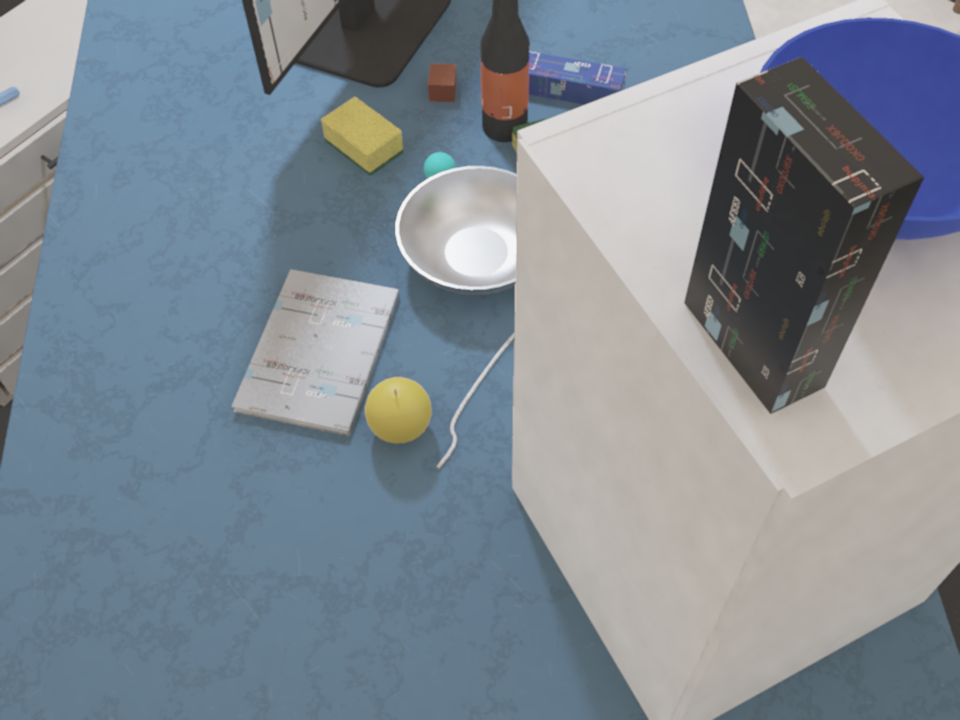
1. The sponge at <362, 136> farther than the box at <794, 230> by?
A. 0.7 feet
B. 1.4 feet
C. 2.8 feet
C. 2.8 feet
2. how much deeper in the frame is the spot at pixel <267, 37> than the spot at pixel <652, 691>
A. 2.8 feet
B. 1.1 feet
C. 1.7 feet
B. 1.1 feet
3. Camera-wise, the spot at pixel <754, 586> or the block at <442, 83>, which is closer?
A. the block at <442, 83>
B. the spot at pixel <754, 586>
B. the spot at pixel <754, 586>
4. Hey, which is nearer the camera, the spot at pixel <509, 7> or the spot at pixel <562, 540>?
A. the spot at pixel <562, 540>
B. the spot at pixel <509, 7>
A. the spot at pixel <562, 540>
